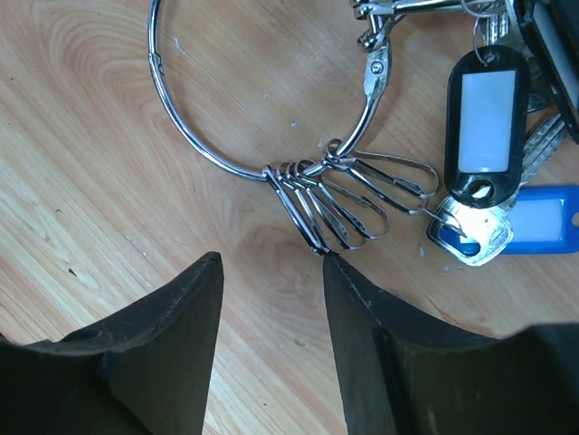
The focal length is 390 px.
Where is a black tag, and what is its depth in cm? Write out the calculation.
Pixel: (488, 86)
Opposite edges: (483, 208), (490, 46)
Size in the image = sqrt((490 - 483)**2 + (208 - 46)**2) = 162 px
Real size ~ 4.9 cm
Depth = focal length * real size / size in the image = 390 * 4.9 / 162 = 11.8 cm
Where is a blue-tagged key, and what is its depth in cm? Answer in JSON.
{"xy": [557, 215], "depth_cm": 12.2}
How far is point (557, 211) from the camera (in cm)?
12.1
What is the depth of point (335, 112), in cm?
13.5
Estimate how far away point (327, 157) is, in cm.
13.8
